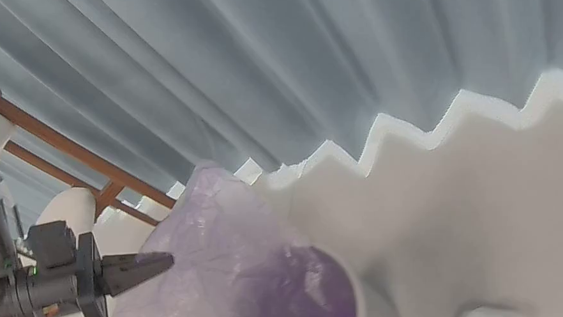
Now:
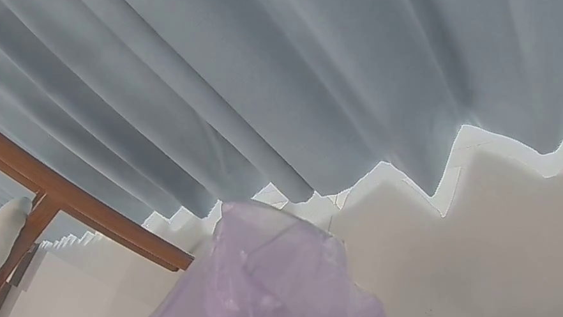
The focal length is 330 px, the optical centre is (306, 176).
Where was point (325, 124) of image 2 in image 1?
[287, 120]
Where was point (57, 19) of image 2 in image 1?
[94, 56]
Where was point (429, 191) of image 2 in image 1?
[356, 159]
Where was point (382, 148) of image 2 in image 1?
[324, 134]
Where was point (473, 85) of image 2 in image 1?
[378, 93]
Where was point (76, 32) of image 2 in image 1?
[110, 65]
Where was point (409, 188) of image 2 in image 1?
[344, 158]
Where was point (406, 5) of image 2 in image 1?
[333, 53]
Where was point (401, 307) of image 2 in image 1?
[343, 231]
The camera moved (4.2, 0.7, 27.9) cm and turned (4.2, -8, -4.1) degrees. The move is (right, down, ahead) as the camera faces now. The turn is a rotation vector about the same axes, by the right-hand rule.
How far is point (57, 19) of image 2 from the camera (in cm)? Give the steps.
In image 1: (94, 56)
Lens distortion: too large to triangulate
Estimated depth ≈ 40.9 cm
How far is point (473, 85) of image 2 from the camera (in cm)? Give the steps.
In image 1: (378, 93)
Lens distortion: too large to triangulate
Estimated depth ≈ 41.9 cm
